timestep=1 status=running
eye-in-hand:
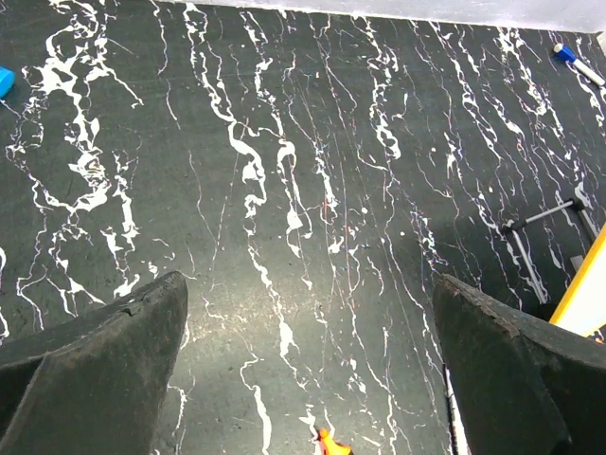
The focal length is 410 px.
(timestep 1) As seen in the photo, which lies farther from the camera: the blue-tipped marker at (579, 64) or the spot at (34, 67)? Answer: The blue-tipped marker at (579, 64)
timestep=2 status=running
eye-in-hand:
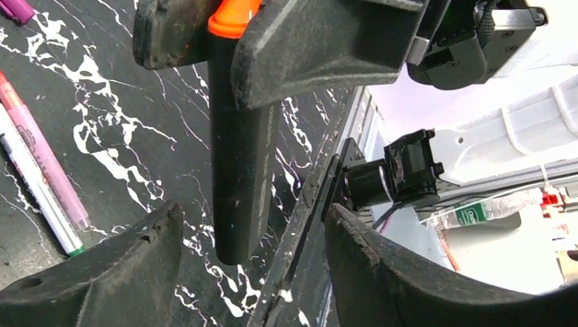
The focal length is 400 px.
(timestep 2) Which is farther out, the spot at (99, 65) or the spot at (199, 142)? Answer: The spot at (199, 142)
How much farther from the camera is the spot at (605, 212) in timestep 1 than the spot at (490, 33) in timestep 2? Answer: 12.9 in
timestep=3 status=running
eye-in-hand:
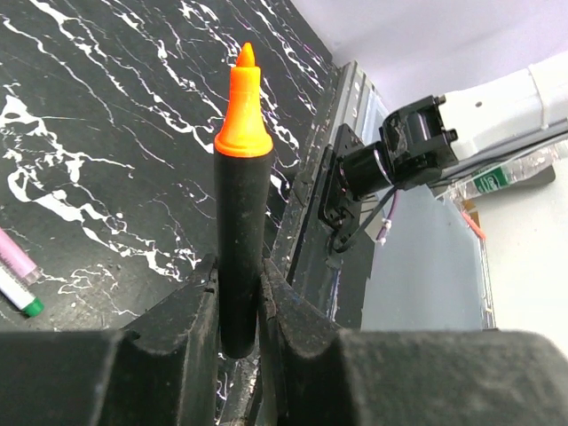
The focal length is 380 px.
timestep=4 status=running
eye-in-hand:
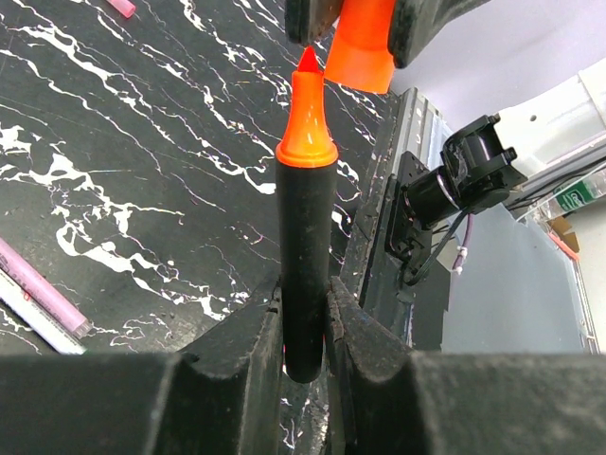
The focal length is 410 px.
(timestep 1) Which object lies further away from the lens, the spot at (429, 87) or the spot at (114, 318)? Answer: The spot at (429, 87)
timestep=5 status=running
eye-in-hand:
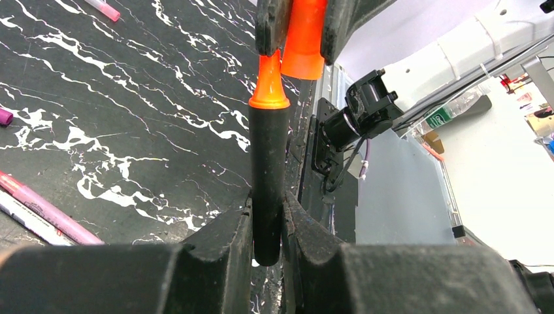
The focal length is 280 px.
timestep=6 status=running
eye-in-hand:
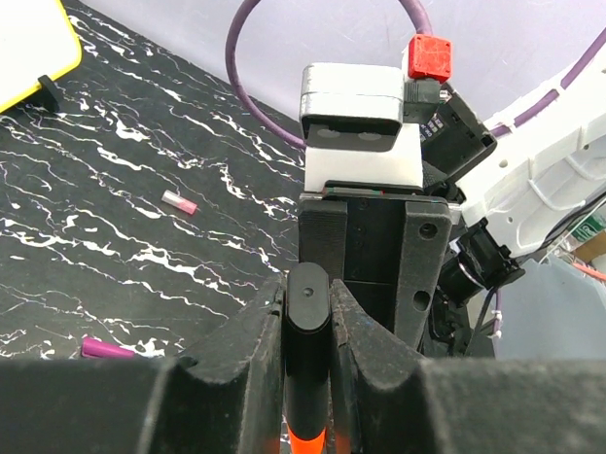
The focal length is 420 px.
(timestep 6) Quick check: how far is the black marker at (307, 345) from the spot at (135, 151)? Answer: 18.6 in
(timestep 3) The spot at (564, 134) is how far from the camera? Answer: 28.2 in
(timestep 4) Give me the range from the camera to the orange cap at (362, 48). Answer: 3.6 in
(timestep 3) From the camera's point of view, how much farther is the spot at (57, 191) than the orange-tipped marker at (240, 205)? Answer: 5.3 in
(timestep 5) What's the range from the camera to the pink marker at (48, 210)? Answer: 8.6 in
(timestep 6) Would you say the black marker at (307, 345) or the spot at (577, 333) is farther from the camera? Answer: The spot at (577, 333)
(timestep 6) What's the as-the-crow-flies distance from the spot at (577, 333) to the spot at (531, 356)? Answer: 7.8 in
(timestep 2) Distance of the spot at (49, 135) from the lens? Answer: 9.3 in
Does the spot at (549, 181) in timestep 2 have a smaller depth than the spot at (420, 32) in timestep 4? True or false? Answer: False
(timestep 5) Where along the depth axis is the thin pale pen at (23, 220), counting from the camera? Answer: 8.2 in
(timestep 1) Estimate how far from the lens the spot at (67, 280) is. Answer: 12.3 in
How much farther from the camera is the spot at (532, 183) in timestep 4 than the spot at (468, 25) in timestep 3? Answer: 4.4 in
